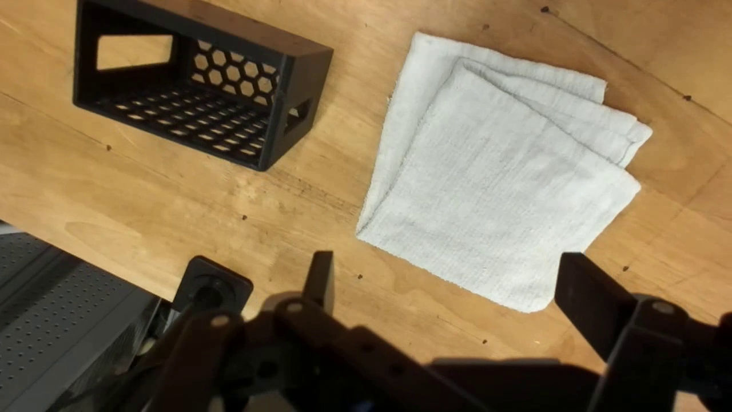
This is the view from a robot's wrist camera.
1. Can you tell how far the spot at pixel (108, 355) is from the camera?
108.6 cm
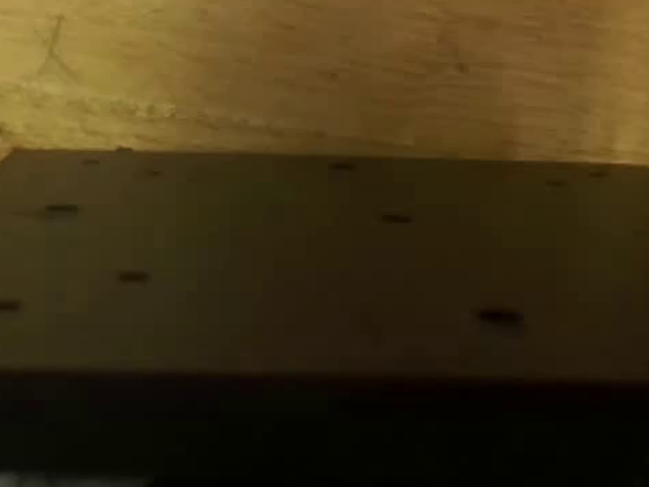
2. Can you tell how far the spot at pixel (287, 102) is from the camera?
21.9 cm
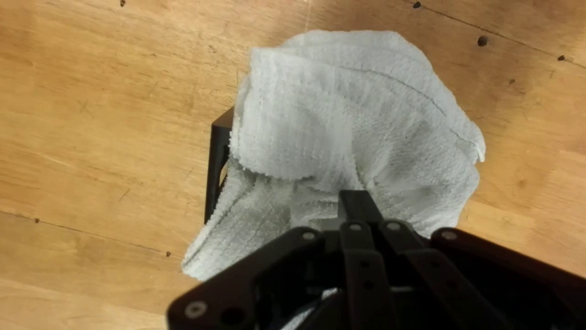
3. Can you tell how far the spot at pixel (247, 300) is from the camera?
9.0 cm
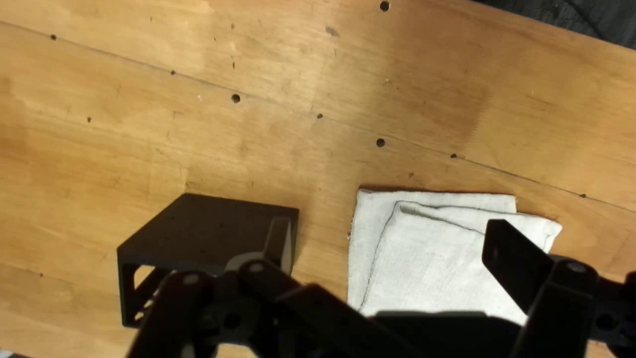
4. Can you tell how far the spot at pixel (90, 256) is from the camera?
46.1 cm
